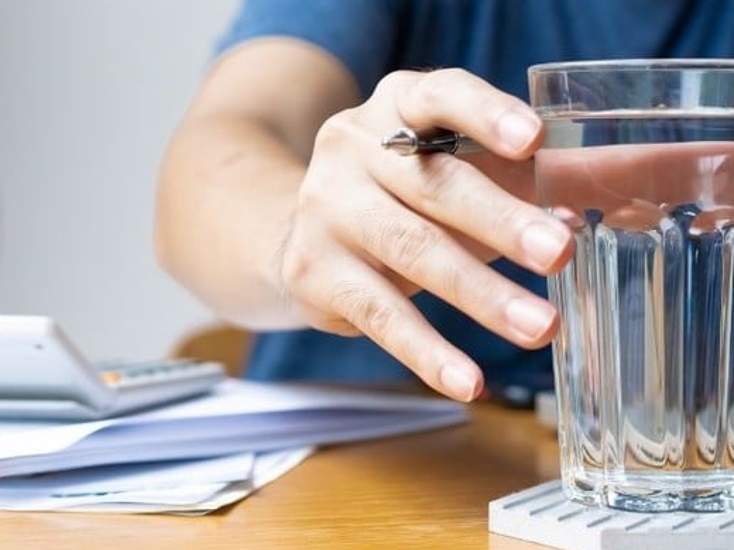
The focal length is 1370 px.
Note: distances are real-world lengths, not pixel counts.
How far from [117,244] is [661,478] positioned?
4.46 ft

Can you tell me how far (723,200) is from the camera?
1.68 ft

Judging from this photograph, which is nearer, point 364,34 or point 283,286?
point 283,286

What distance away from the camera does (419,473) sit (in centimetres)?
69

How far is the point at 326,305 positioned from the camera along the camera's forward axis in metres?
0.63

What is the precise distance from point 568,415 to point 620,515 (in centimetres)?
5

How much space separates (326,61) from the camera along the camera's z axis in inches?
43.1

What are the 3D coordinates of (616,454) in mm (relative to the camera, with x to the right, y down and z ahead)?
(97, 70, 533)

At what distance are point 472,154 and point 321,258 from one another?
85 millimetres

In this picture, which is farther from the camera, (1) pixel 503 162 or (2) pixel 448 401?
(2) pixel 448 401

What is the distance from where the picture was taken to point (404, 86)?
57 cm

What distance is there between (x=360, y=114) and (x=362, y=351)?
2.45 ft

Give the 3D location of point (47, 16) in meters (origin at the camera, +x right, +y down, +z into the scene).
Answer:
(-0.42, -0.34, 1.79)

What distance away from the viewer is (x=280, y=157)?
0.89 metres

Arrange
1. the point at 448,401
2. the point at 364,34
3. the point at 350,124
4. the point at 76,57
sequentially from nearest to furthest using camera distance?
the point at 350,124 < the point at 448,401 < the point at 364,34 < the point at 76,57

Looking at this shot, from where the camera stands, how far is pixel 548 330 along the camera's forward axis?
1.67 ft

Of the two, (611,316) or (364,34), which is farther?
(364,34)

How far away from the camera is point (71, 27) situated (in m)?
1.79

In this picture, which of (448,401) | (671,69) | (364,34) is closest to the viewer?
(671,69)

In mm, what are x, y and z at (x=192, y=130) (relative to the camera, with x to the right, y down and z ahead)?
(-122, -101, 957)

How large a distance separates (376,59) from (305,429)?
50 centimetres

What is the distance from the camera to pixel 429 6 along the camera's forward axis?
4.28 feet

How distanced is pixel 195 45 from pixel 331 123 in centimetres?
122
